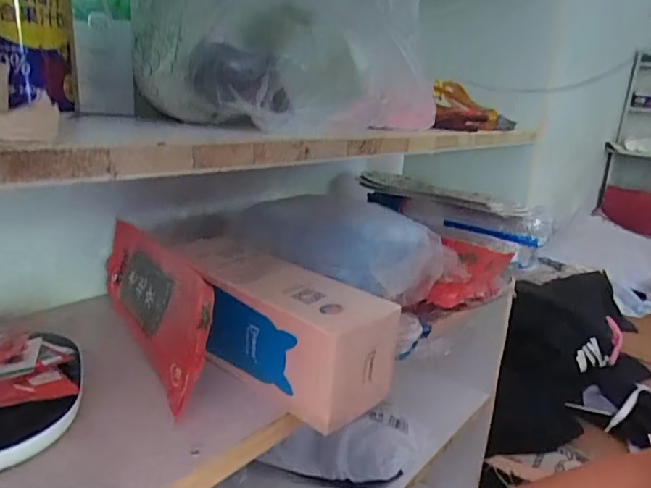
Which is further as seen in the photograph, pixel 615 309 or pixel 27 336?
pixel 615 309

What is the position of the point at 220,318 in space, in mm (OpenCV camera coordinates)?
(-87, 62, 422)

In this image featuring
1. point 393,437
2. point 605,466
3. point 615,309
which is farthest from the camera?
point 615,309

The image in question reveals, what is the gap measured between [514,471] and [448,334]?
0.313 metres

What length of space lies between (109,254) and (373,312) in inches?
13.18

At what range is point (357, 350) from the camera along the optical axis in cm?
35.2

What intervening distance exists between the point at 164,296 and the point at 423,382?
1.666 feet

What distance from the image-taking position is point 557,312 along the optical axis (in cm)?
116.1

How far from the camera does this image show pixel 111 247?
0.562 meters

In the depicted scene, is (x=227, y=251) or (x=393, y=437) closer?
(x=227, y=251)

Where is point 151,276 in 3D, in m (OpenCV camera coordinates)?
(-0.162, 0.031, 0.472)

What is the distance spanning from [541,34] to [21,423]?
2.821 feet

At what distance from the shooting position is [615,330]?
4.057ft

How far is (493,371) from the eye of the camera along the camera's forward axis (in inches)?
31.59

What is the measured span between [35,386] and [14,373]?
0.070ft

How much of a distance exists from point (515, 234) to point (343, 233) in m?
0.282

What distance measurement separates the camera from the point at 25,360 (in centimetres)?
35.8

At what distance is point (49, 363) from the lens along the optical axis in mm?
365

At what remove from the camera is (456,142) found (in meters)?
0.491

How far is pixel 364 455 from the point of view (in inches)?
22.49

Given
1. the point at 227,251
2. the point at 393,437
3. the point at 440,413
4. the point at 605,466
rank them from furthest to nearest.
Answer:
the point at 440,413
the point at 393,437
the point at 227,251
the point at 605,466

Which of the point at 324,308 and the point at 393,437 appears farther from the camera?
the point at 393,437

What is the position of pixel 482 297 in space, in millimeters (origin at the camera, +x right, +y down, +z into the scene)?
(169, 58, 544)
